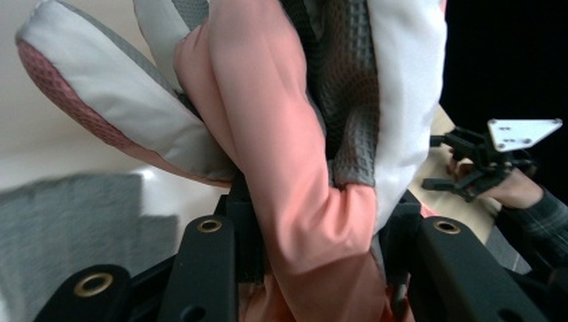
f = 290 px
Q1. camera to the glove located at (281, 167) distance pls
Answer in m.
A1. about 0.07 m

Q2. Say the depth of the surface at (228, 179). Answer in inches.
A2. about 4 in

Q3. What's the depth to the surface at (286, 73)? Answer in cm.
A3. about 7 cm

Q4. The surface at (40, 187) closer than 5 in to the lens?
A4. no

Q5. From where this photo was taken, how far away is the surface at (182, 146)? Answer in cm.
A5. about 8 cm

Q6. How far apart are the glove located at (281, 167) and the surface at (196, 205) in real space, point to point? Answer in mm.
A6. about 225 mm

